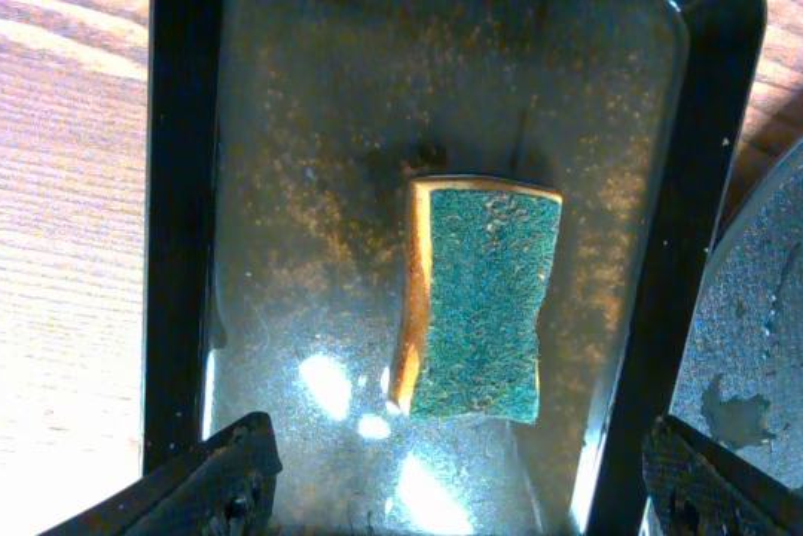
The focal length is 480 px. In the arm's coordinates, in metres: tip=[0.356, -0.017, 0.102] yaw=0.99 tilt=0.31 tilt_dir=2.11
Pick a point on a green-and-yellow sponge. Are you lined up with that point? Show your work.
Green-and-yellow sponge: pixel (482, 222)
Going straight down, the gripper lands at: (428, 324)
Error right in the picture ≈ 0.018 m
Error up in the picture ≈ 0.036 m
Picture right, in the arm's axes = (cos(yaw), sin(yaw)) = (cos(0.99), sin(0.99)) = (0.549, 0.836)
Picture up, in the arm's axes = (-sin(yaw), cos(yaw)) = (-0.836, 0.549)
Move = error right × picture right + error up × picture up = 0.018 × (0.549, 0.836) + 0.036 × (-0.836, 0.549) = (-0.020, 0.035) m
Target = tip + move = (0.356, -0.017) + (-0.020, 0.035) = (0.336, 0.018) m
Length of the move = √((-0.020)² + 0.035²) = 0.040 m
Lined up (within 0.02 m)? 0.040 ≥ 0.02, so no
